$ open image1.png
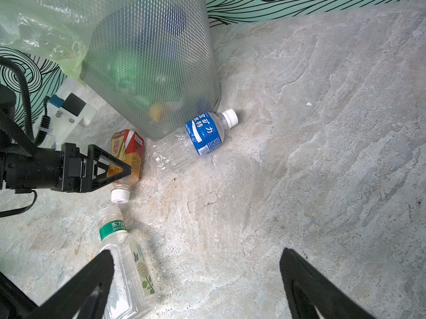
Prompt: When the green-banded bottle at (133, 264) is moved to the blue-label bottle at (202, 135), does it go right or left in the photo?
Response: Right

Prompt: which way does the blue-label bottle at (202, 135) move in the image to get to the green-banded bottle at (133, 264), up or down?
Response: Down

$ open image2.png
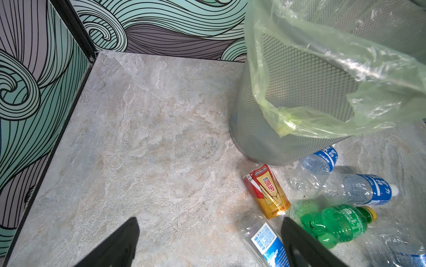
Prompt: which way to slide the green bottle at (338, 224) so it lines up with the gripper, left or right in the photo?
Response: Left

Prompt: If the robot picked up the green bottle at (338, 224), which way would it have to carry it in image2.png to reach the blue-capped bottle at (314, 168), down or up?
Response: Up

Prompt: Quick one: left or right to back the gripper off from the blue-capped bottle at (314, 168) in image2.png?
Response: Left

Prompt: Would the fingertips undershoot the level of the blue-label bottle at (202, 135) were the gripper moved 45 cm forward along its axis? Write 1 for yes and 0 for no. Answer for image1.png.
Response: 0

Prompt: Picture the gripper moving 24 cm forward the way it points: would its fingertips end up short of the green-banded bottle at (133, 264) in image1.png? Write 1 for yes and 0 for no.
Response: 0

